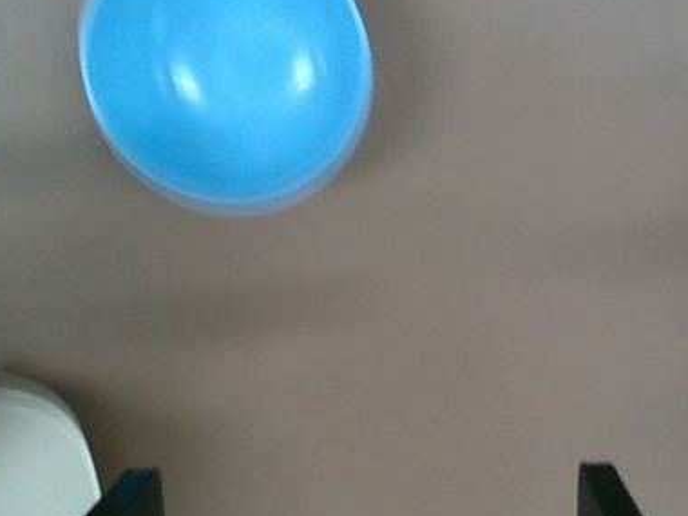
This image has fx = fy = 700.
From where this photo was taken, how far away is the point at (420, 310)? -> roughly 42.6 cm
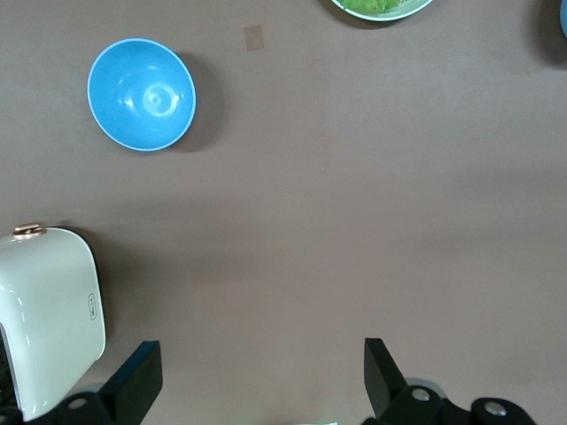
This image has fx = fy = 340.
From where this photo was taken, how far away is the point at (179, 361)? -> roughly 58.1 cm
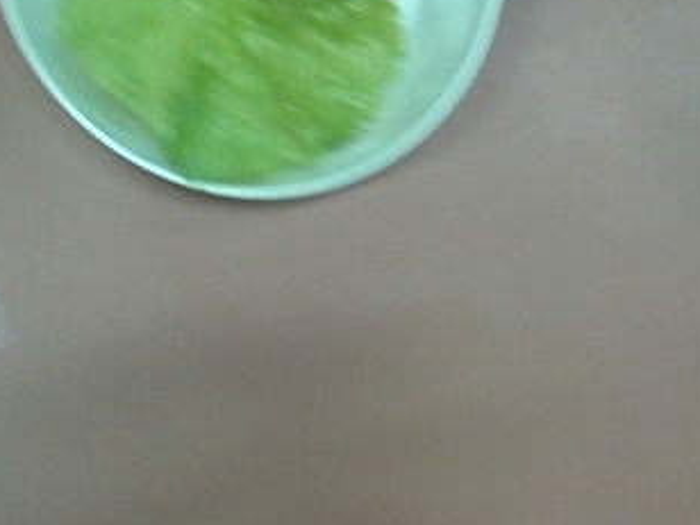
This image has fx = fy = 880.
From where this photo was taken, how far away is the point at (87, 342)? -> roughly 40.9 cm
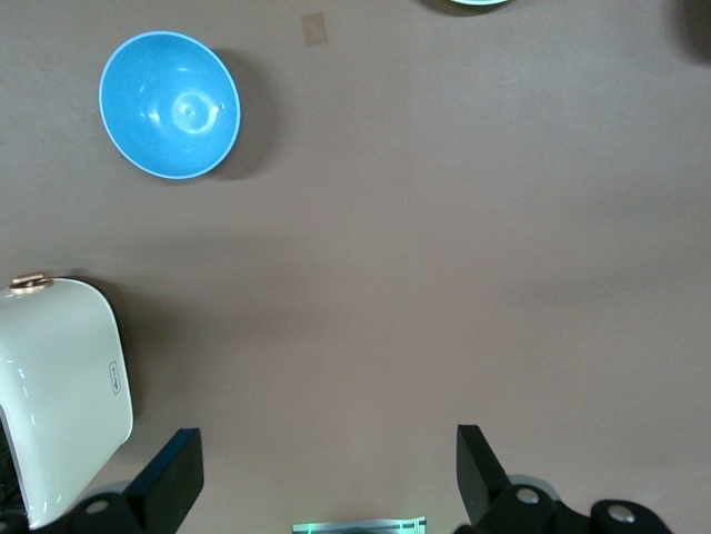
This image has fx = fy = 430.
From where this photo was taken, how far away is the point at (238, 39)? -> roughly 44.7 cm
